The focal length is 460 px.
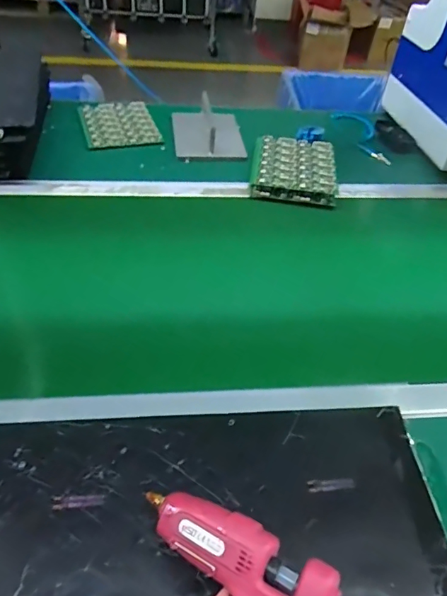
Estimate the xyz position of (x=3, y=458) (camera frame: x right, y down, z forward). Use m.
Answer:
(-0.223, 0.163, 0.469)

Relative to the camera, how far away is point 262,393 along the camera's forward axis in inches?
21.71

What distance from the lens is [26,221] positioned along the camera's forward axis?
76.8 centimetres

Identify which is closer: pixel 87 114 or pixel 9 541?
pixel 9 541

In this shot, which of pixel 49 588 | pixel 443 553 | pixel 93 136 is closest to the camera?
pixel 49 588

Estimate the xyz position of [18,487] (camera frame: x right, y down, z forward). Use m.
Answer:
(-0.201, 0.186, 0.452)

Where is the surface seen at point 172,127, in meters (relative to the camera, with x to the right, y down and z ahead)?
(-0.109, -0.362, 0.976)

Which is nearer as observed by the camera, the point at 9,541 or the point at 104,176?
the point at 9,541

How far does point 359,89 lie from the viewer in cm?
158.9

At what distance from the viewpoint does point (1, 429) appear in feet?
1.626

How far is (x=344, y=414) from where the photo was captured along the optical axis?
533mm

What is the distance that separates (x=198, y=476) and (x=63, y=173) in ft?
2.160

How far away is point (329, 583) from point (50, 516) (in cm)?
26.5

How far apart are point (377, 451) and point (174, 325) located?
51.0 centimetres

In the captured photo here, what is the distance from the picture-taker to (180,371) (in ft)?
3.140

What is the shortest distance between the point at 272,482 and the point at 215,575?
0.147m

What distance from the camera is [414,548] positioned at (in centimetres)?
44.8

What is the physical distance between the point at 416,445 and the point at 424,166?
635 millimetres

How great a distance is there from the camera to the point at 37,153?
89.3 centimetres

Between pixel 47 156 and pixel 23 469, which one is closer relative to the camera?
pixel 23 469

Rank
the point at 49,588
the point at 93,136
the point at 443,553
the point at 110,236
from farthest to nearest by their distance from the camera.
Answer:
the point at 93,136 > the point at 110,236 > the point at 443,553 > the point at 49,588

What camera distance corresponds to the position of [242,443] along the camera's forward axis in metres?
0.501

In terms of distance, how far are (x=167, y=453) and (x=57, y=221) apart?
0.473 meters
